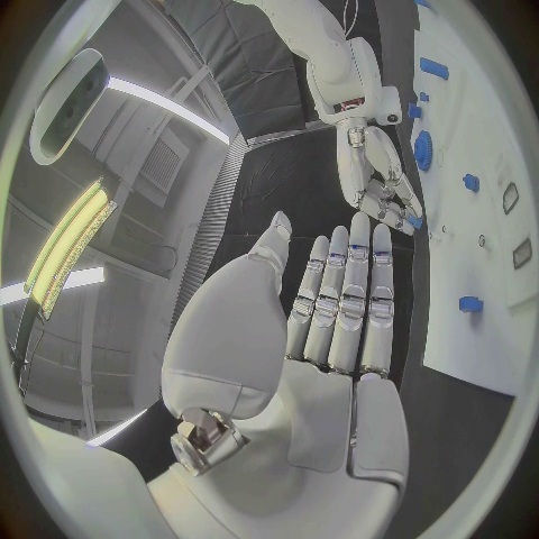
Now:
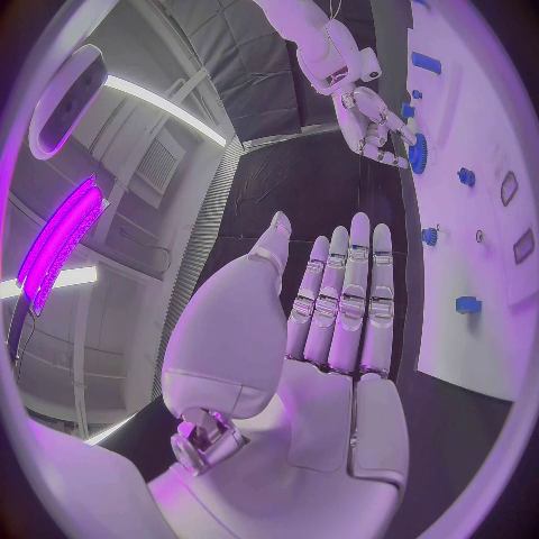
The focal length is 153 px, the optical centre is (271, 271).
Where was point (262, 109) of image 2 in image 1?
[266, 106]
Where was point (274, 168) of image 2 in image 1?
[279, 165]
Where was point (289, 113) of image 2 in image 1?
[293, 110]
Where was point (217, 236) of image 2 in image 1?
[222, 234]
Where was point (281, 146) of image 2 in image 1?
[286, 143]
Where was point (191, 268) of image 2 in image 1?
[197, 266]
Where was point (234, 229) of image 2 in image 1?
[240, 227]
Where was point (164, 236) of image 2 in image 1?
[170, 235]
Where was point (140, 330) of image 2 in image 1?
[148, 328]
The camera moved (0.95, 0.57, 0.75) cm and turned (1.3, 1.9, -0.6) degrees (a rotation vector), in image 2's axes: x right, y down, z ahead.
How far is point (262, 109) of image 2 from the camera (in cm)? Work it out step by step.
In image 1: (266, 106)
Lens distortion: small
With the camera's turn undone = (266, 106) rotated by (-1.3, -1.9, 0.6) degrees = (263, 113)
Parallax in y = 113 − 109 = 4 px, too small to triangulate
Depth ≈ 99.2 cm
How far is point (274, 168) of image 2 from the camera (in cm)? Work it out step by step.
In image 1: (279, 165)
Lens distortion: too large to triangulate
Depth ≈ 111.8 cm
